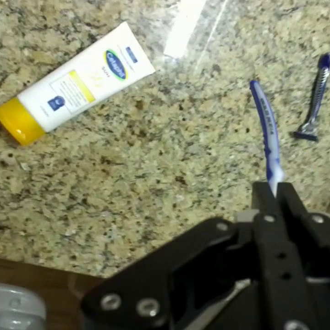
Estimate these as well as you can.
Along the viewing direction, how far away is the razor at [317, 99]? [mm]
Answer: Close to 487 millimetres.
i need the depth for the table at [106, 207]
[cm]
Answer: Approximately 42.0 centimetres.
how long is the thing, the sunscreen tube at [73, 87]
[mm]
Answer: 163 millimetres.
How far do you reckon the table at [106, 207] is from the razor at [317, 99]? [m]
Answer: Looks like 0.327 metres.
